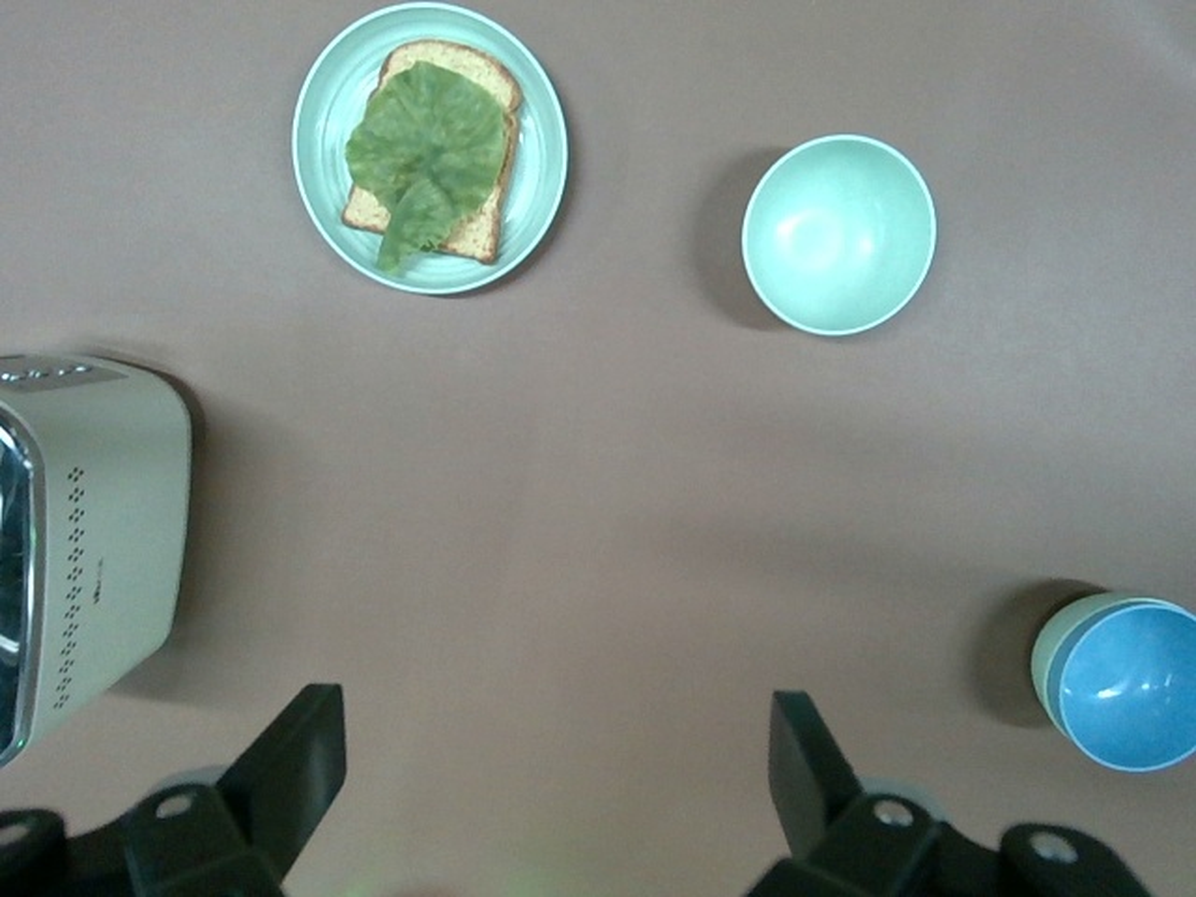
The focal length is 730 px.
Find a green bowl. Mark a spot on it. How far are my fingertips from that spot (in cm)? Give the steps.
Where the fingertips would meet: at (558, 730), depth ≈ 16.4 cm
Green bowl: at (841, 228), depth ≈ 54.1 cm
Ahead = object depth - fingertip depth = 54.1 - 16.4 = 37.7 cm
Right of the fingertips ≈ 18.9 cm
Down from the fingertips ≈ -23.3 cm
Total distance = sqrt(ahead^2 + right^2 + down^2) = sqrt(37.7^2 + 18.9^2 + (-23.3)^2) = 48.2 cm
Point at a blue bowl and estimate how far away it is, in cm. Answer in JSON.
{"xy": [1124, 671], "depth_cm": 59.8}
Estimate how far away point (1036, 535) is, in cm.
60.0
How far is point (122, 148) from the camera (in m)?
0.546
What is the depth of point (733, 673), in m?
0.624
